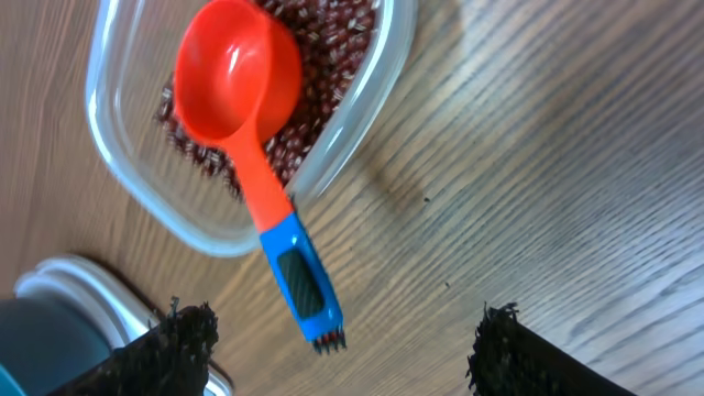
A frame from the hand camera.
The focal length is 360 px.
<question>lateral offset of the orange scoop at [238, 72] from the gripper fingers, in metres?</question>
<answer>Left by 0.055 m.</answer>
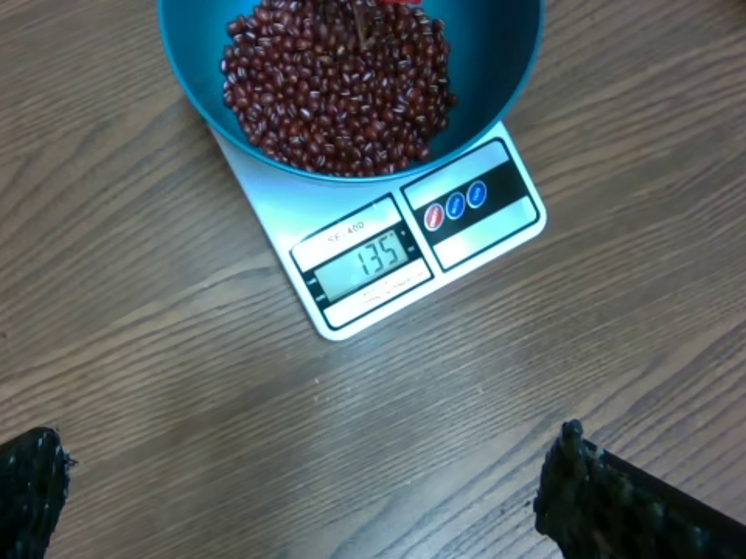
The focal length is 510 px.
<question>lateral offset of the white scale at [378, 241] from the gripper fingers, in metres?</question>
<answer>Right by 0.038 m.</answer>
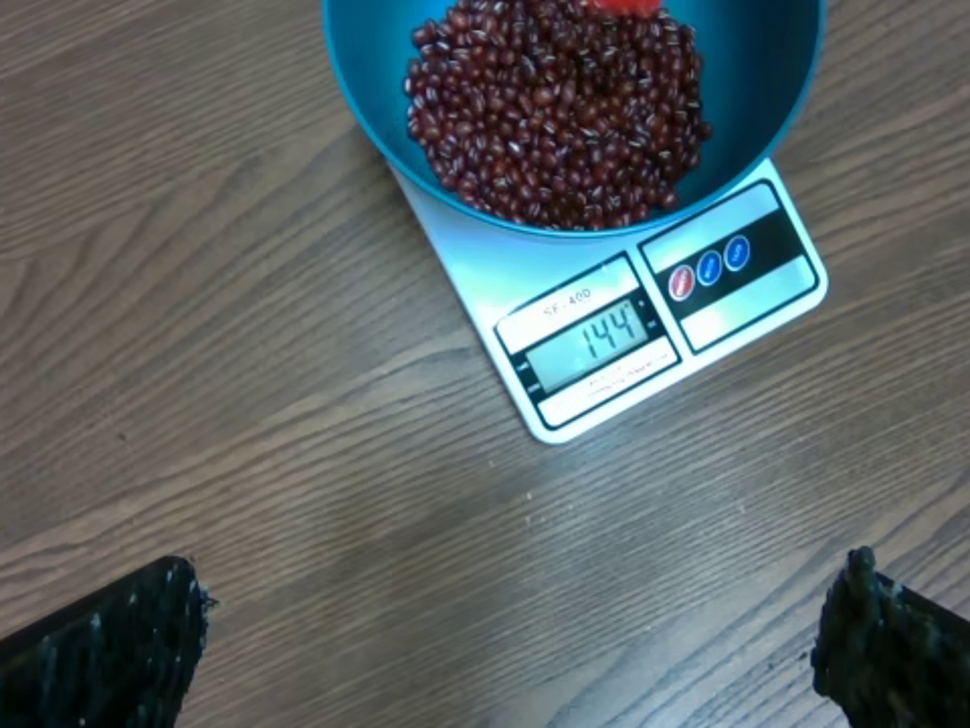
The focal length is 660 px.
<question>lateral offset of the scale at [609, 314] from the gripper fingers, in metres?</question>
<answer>Right by 0.038 m.</answer>
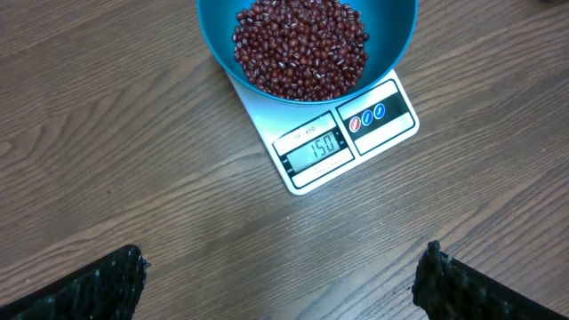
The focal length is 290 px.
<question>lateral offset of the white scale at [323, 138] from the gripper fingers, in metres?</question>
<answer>Right by 0.038 m.</answer>
